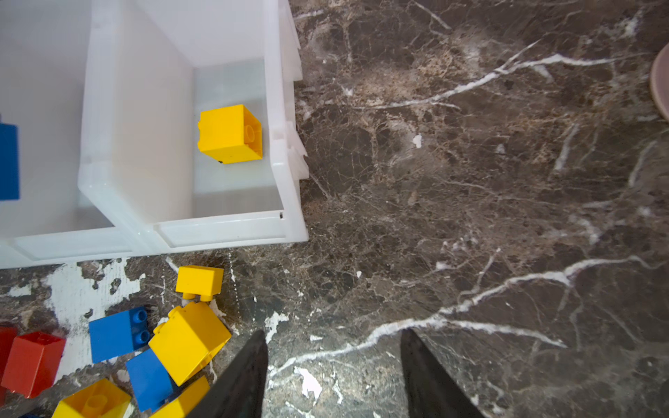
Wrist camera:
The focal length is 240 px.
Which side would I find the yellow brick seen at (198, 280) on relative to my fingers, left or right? Left.
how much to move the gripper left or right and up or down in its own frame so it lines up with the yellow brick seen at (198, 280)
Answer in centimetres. Left: 10.8 centimetres, then down: 4.9 centimetres.
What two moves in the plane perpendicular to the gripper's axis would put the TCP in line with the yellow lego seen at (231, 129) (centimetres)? Left: 7.7 centimetres, then up: 5.6 centimetres.
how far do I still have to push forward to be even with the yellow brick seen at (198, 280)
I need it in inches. 3.4 inches.
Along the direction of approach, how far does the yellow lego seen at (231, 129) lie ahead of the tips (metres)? 0.131 metres.
